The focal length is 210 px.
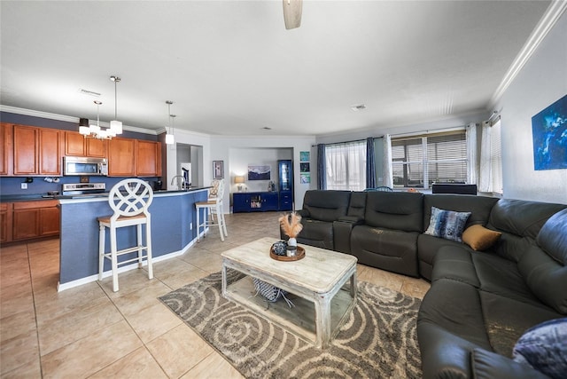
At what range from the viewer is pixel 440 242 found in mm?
2178

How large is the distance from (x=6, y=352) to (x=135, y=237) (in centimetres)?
141

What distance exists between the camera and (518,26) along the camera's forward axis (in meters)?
1.96

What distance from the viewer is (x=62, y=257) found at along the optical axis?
86.6 inches

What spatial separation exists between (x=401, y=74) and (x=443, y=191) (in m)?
1.84

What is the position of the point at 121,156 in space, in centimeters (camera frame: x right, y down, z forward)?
(-384, -78, 487)

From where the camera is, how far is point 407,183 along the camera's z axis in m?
5.54

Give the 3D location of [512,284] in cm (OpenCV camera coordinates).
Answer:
(156, 64, 139)

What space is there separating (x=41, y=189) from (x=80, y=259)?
10.6ft

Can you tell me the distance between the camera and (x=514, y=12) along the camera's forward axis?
180 centimetres

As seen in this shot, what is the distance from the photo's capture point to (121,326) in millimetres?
1641

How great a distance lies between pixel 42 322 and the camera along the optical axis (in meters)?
1.69

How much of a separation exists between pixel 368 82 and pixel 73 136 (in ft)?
18.9

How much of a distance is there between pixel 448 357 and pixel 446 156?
5.60 meters

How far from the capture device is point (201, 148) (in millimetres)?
6527

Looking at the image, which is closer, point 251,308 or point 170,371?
point 170,371

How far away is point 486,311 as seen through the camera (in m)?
1.10

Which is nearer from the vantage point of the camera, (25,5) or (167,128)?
(25,5)

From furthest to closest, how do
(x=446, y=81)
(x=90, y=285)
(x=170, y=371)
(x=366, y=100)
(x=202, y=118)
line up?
(x=202, y=118)
(x=366, y=100)
(x=446, y=81)
(x=90, y=285)
(x=170, y=371)

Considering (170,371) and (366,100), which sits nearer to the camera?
(170,371)

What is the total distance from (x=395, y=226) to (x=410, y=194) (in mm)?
513

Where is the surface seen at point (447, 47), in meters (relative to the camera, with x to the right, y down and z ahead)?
(1.81, -1.56, 2.26)

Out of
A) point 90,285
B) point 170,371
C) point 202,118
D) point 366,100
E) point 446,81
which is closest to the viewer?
point 170,371
